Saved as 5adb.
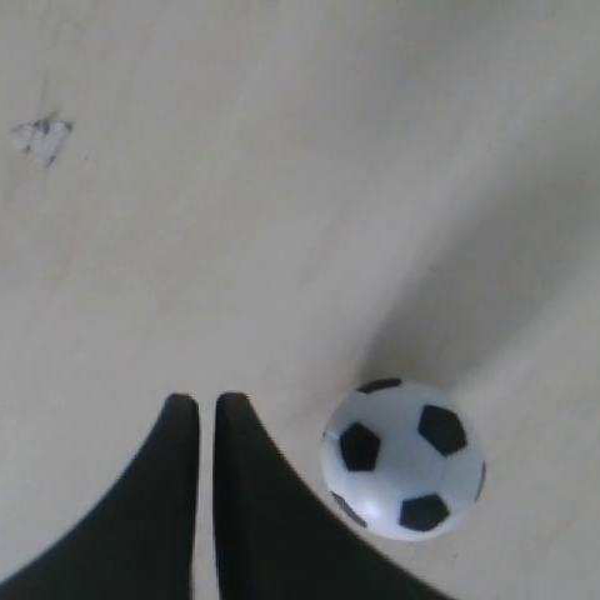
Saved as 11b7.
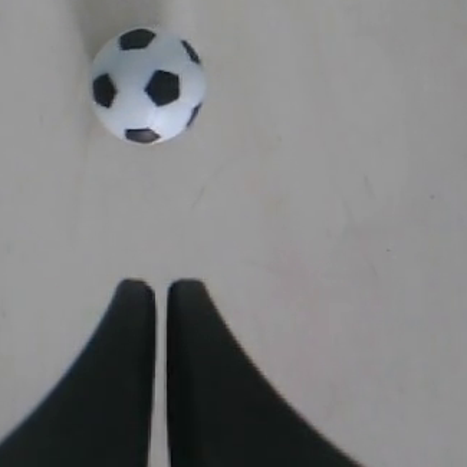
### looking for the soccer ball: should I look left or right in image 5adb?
right

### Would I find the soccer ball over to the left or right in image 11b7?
left

